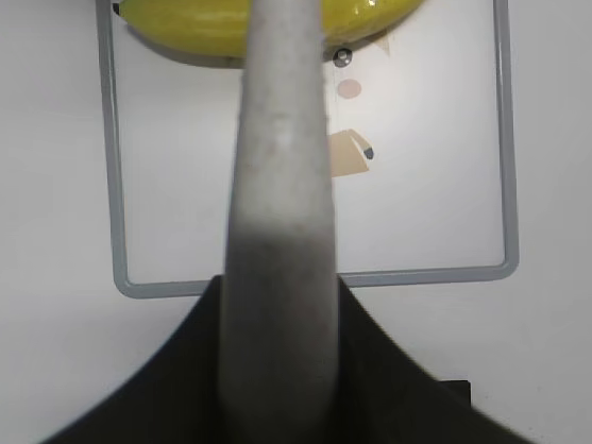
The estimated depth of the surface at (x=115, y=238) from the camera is 29.0 cm.
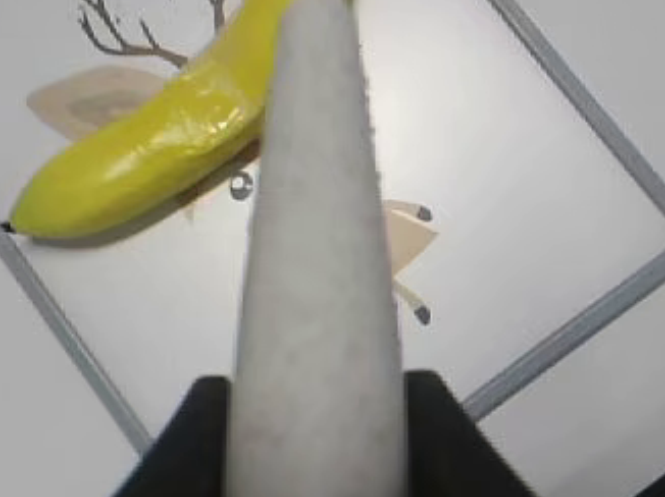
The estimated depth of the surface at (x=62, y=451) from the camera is 39.8 cm.
